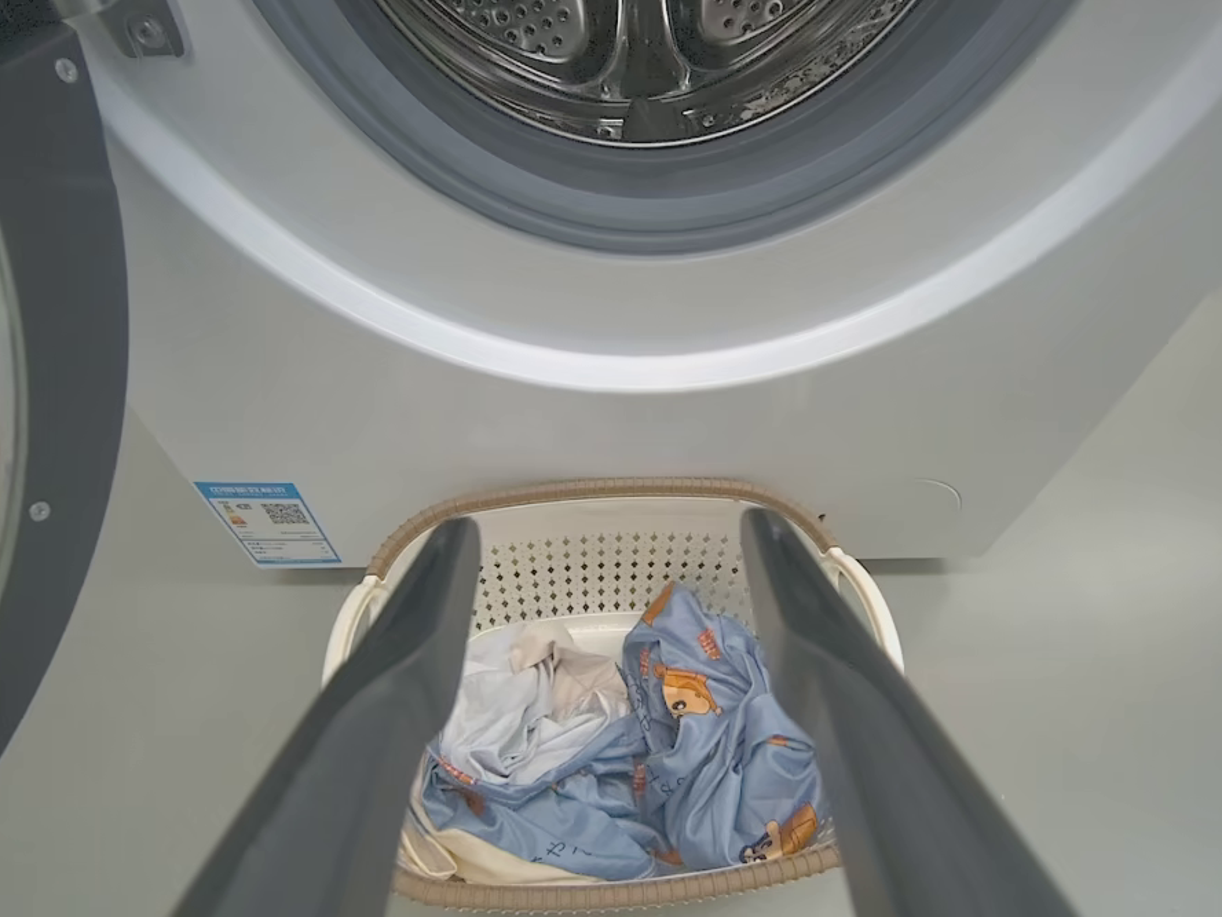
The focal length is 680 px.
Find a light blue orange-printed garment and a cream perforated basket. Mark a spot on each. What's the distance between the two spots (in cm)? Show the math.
Light blue orange-printed garment: pixel (537, 749), depth ≈ 39.5 cm
Cream perforated basket: pixel (586, 540), depth ≈ 46.1 cm
Difference across the image ≈ 11.8 cm
Depth difference = 46.1 − 39.5 = 6.6 cm
Straight-line distance = √(difference across the image² + depth difference²) = √(11.8² + 6.6²) = 13.5 cm
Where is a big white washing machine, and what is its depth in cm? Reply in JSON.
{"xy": [745, 203], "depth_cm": 32.3}
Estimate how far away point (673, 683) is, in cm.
40.8
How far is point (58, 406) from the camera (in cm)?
22.7
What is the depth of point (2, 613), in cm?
21.3
